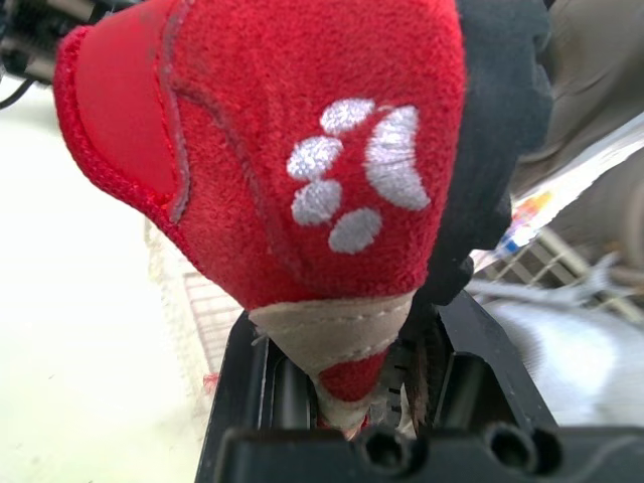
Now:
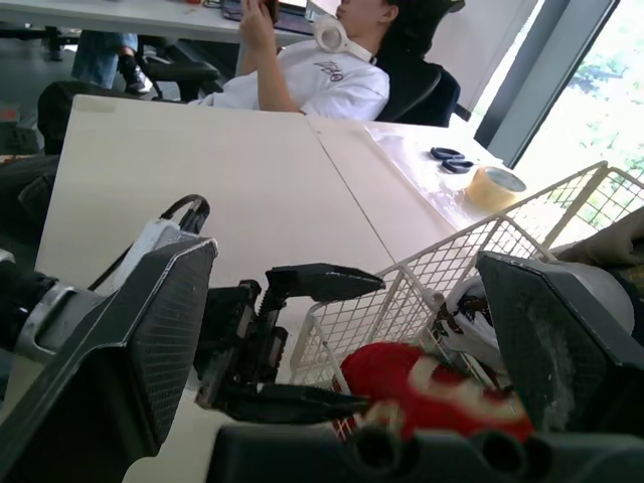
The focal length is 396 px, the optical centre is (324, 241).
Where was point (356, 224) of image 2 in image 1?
hidden
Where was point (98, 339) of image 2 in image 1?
on the gripper
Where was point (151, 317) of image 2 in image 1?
on the gripper
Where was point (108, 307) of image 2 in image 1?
on the gripper
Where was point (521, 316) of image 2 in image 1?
on the gripper
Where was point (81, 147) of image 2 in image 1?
out of view
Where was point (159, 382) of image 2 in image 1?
on the gripper
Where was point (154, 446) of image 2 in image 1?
on the gripper
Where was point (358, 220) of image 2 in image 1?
hidden
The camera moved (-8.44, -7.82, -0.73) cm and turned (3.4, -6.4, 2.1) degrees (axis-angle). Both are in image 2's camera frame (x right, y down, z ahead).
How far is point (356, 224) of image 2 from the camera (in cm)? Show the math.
Match in image 1: hidden, so can't triangulate
Depth ≈ 53.1 cm
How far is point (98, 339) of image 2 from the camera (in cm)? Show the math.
Match in image 1: it moves with the camera, so can't triangulate
Depth ≈ 6.0 cm
